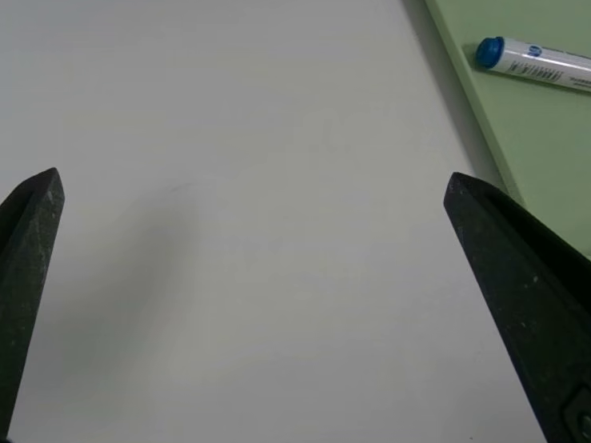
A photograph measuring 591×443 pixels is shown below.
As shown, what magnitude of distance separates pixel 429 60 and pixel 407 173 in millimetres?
64

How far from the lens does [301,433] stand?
0.230 metres

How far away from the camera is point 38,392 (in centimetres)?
21.1

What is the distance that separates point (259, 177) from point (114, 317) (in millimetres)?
94

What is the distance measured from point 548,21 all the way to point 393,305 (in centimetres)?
17.7

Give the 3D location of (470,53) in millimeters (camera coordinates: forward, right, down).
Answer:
(282, 90, -87)

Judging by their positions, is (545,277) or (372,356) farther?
(372,356)

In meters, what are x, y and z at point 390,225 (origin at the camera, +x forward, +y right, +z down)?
(0.257, 0.044, 0.002)

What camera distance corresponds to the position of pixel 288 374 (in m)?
0.234

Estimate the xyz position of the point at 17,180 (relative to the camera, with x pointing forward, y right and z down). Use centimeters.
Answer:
(22.6, -13.1, -1.9)

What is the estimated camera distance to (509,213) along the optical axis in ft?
0.363

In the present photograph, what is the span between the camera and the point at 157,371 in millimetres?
223

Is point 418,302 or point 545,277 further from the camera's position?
point 418,302

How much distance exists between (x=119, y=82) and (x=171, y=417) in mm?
160

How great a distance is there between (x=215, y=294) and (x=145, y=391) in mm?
52

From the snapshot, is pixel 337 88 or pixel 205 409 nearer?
pixel 205 409

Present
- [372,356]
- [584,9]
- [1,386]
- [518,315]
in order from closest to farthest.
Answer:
[1,386] < [518,315] < [372,356] < [584,9]

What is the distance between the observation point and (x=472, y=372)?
0.822 ft

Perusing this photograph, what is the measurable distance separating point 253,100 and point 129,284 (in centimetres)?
10.8

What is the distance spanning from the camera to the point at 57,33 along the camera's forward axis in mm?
244

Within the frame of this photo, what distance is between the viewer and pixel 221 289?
236 mm

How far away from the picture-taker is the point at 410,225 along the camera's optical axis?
0.850ft

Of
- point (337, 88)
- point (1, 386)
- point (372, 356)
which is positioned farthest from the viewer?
point (337, 88)
